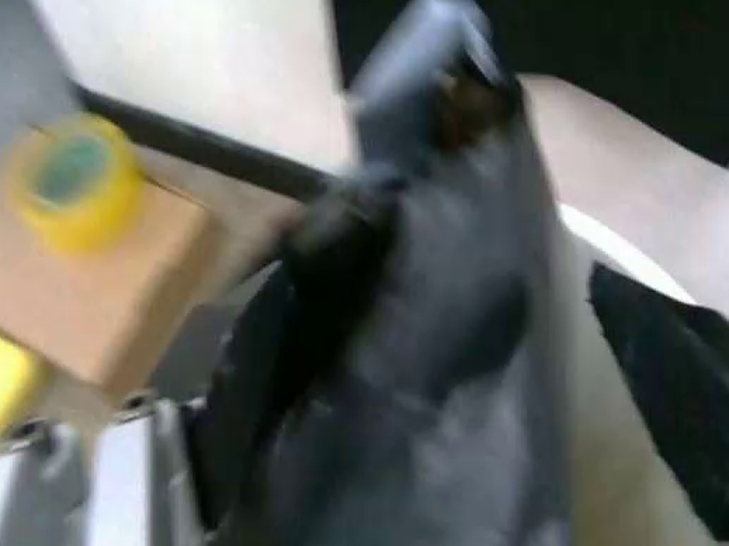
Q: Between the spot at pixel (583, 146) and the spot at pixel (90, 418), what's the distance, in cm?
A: 51.8
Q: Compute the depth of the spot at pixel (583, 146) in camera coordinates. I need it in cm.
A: 36.4
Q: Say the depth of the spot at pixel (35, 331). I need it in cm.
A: 47.8
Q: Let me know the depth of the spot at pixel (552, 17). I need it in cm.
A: 28.7
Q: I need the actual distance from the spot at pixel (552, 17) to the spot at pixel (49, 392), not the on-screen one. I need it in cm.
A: 55.5
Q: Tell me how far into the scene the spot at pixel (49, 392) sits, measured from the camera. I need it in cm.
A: 50.6
